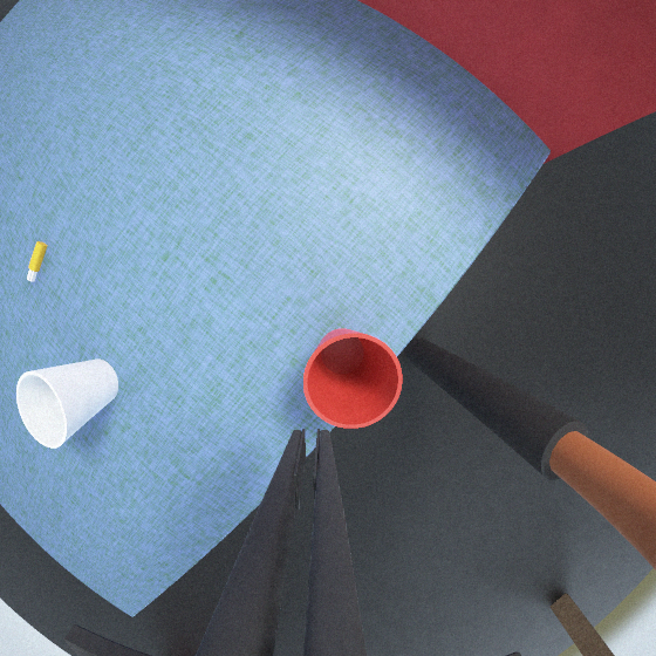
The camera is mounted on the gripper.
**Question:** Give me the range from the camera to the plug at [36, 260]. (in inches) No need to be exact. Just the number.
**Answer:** 11

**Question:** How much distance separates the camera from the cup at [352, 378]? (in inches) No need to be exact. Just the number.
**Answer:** 12

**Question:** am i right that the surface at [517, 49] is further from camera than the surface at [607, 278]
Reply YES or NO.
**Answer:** NO

